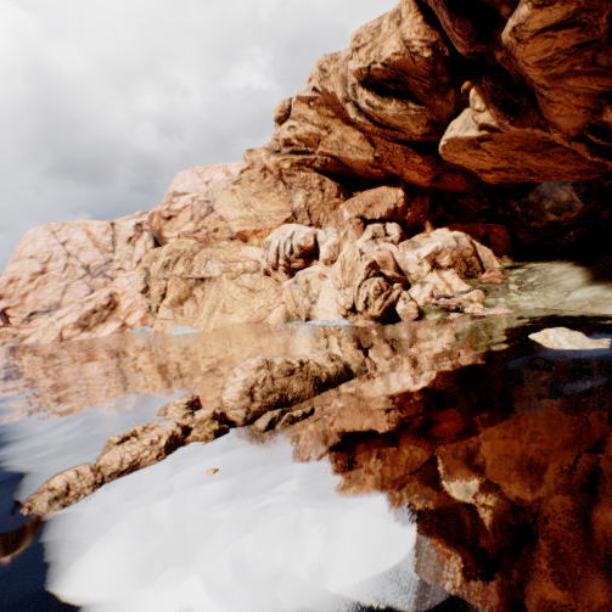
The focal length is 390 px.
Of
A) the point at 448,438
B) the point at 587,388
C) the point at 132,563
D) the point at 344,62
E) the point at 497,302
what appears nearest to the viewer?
the point at 132,563

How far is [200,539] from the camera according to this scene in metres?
11.6

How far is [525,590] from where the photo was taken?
7880 millimetres

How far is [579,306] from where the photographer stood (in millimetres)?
31211

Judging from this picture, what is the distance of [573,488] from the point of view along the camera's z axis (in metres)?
10.4

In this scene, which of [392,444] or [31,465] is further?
[31,465]

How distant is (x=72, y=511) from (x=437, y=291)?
35.6m

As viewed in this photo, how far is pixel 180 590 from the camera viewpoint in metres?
9.88

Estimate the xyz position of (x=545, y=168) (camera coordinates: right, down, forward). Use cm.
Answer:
(2345, -1345, 3526)

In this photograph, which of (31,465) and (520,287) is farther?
(520,287)

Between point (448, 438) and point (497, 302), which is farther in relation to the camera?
point (497, 302)

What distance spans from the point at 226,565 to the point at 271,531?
1.41 m

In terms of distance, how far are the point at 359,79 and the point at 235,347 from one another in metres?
30.5

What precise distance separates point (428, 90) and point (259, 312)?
1413 inches

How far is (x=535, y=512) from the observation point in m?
9.85

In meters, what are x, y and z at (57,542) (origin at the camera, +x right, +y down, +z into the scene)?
(-7.37, 7.02, 12.94)

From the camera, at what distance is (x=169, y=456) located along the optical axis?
1748 cm

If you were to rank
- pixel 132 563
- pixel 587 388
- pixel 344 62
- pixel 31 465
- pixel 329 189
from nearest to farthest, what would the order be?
pixel 132 563 < pixel 587 388 < pixel 31 465 < pixel 344 62 < pixel 329 189

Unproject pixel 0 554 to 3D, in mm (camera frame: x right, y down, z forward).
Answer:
(-8958, 7285, 12947)

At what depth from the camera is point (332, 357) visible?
81.1ft

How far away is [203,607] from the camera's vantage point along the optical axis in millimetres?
9251

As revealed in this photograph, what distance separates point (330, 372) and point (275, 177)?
1883 inches

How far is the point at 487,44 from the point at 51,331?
8217 centimetres
